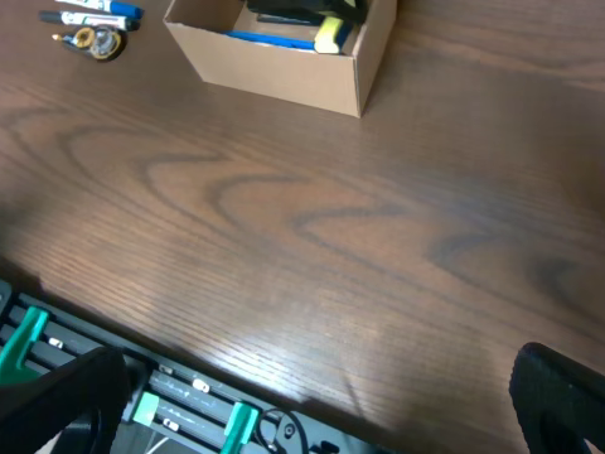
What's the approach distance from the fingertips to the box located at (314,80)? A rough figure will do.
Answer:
Around 34 centimetres.
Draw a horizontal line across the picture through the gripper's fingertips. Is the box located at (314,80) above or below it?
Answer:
Above.
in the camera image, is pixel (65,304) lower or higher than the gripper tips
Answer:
Higher.
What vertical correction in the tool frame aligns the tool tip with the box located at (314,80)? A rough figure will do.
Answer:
Up: 4 centimetres.
